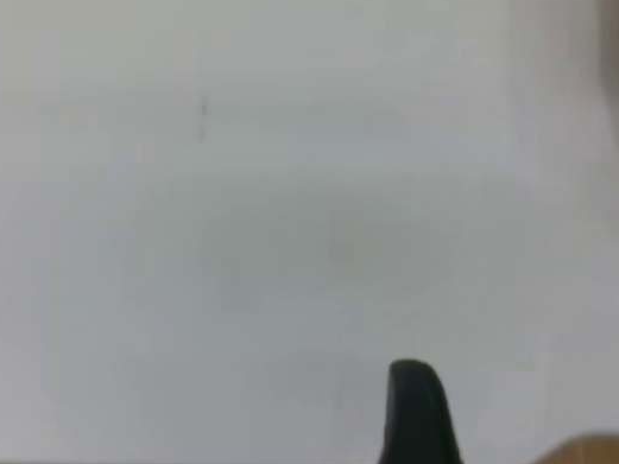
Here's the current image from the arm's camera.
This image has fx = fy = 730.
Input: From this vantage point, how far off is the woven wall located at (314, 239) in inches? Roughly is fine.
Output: No woven wall in view, so I can't say.
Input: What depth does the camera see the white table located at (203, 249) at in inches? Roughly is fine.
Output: It's roughly 18 inches from the lens.
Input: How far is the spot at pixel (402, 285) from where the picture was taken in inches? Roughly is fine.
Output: Its depth is about 17 inches.
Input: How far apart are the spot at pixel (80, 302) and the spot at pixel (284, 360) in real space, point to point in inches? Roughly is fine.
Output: My estimate is 5 inches.
